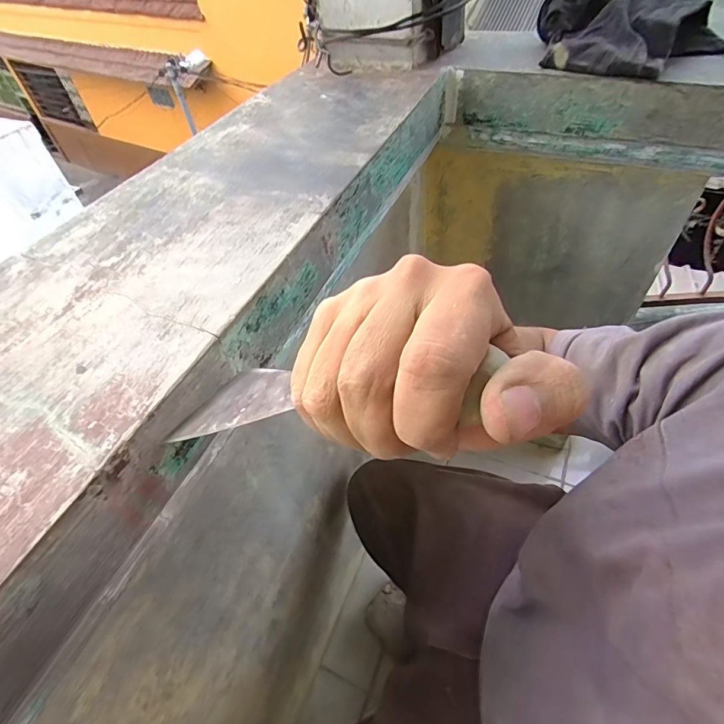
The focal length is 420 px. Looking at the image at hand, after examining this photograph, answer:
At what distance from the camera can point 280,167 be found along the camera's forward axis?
419mm

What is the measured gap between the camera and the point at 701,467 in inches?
8.99

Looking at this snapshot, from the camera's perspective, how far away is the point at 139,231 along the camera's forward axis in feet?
1.189

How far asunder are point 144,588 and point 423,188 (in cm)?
70.0

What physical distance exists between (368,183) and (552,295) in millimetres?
531

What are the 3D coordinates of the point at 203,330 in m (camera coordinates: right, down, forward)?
(-0.103, -0.022, 0.277)

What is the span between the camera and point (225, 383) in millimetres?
289

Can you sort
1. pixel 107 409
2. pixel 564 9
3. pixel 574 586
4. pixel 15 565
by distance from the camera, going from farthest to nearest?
pixel 564 9 > pixel 574 586 > pixel 107 409 > pixel 15 565

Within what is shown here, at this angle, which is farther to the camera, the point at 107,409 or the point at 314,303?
the point at 314,303

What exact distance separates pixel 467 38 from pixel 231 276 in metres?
0.627

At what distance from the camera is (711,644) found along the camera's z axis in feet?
0.592

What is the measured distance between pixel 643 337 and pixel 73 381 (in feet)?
1.192

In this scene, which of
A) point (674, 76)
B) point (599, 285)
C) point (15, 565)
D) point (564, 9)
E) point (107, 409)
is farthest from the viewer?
point (599, 285)

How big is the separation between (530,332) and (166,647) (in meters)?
0.423

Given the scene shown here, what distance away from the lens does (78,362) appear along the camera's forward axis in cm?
26.8

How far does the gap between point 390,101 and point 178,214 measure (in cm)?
31.0

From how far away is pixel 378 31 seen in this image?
54.7 cm

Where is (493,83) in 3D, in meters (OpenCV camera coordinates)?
(0.185, -0.393, 0.570)

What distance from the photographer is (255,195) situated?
0.388 m

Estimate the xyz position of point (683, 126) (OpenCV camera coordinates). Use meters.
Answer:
(0.426, -0.313, 0.536)

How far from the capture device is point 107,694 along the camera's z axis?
341 millimetres

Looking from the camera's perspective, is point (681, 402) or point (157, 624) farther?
point (157, 624)

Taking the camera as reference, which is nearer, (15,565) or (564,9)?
(15,565)
